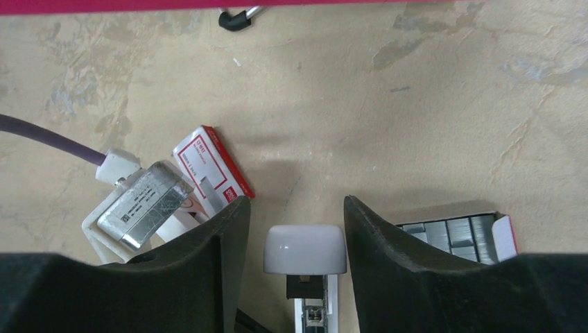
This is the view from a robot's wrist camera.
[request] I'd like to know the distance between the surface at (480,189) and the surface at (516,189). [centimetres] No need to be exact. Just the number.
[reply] 2
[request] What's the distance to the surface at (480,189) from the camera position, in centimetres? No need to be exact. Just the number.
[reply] 18
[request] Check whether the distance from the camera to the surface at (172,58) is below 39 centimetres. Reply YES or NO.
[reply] YES
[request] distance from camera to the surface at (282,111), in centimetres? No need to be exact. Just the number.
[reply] 22
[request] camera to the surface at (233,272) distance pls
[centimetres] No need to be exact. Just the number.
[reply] 11
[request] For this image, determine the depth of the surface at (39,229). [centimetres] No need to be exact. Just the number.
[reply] 32
